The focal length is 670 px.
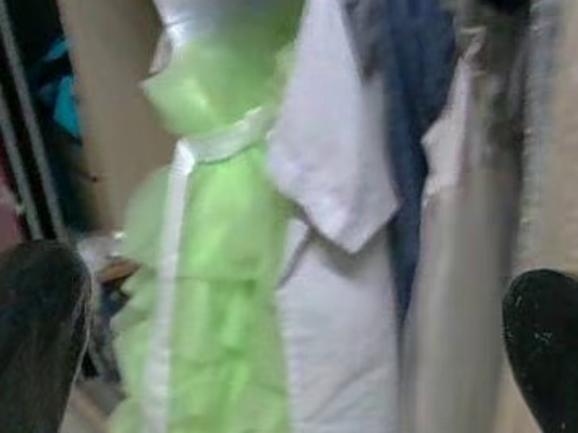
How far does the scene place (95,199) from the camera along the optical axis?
0.93m

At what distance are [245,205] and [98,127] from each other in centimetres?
27.9

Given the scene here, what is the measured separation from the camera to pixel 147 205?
712 mm

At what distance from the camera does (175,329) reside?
70.0 cm

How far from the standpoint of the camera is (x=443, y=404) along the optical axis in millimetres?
480

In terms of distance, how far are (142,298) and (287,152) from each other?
309 millimetres

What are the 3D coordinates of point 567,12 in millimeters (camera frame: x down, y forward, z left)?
(-69, 231, -93)

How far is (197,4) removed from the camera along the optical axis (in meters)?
0.64

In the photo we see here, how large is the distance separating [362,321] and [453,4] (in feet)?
0.82

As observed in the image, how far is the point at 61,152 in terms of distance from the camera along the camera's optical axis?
900 millimetres

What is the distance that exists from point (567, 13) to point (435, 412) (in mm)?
329

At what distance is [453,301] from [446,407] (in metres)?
0.09

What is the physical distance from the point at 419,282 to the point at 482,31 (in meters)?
0.17

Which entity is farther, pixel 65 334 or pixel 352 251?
pixel 352 251

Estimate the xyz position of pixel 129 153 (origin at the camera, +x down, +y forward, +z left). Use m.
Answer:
(-0.079, 0.835, 0.201)

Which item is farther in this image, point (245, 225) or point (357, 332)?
point (245, 225)

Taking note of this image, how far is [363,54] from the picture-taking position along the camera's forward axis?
0.45 metres

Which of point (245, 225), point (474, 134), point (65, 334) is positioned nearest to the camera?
point (65, 334)

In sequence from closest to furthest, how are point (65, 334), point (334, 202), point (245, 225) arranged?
point (65, 334) → point (334, 202) → point (245, 225)

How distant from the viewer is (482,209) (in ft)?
1.39

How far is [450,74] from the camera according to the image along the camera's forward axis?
0.40m

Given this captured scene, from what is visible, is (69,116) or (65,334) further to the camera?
(69,116)

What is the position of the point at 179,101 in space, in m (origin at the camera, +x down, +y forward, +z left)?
(-0.114, 0.665, 0.109)
